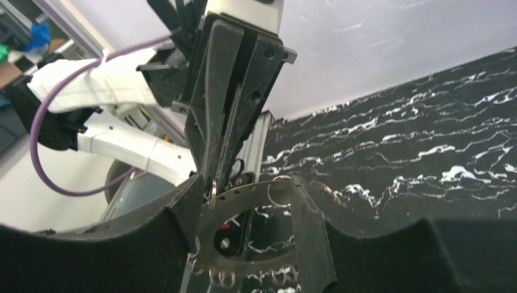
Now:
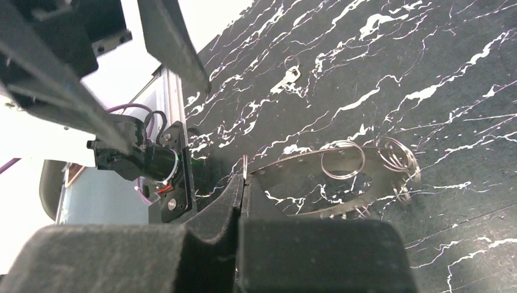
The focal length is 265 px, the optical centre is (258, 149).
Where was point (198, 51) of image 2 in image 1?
[289, 120]
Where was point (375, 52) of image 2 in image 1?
[452, 199]
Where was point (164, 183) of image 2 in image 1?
[225, 222]
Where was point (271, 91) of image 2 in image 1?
[346, 187]
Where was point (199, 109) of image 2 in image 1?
[274, 171]
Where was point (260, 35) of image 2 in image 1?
[350, 133]
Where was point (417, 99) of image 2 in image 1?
hidden
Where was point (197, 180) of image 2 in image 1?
[254, 233]
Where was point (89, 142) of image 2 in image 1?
[191, 172]
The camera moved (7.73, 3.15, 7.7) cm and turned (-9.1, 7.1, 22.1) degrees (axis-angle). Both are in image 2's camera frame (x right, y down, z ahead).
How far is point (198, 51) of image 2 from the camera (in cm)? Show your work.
Match in image 1: (289, 120)
Lens distortion: small
Corrected for the turn = (289, 120) rotated by (9.1, -7.1, -22.1) degrees = (235, 74)
Shift in x = 235 - 198 = 37 px
Pixels from centre = 235 - 258 = -23 px
Depth = (focal length * move right - pixels from centre * move ahead) / shift = (265 * 7.73 - (-23) * 7.7) / 37 = (2048.45 - (-177.1)) / 37 = 2225.55 / 37 = 60.2 cm
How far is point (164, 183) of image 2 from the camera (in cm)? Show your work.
Match in image 1: (225, 222)
Lens distortion: small
Corrected for the turn = (225, 222) rotated by (9.1, -7.1, -22.1) degrees = (215, 193)
Shift in x = 215 - 164 = 51 px
Pixels from centre = 215 - 258 = -43 px
Depth = (focal length * move right - pixels from centre * move ahead) / shift = (265 * 7.73 - (-43) * 7.7) / 51 = (2048.45 - (-331.1)) / 51 = 2379.55 / 51 = 46.7 cm
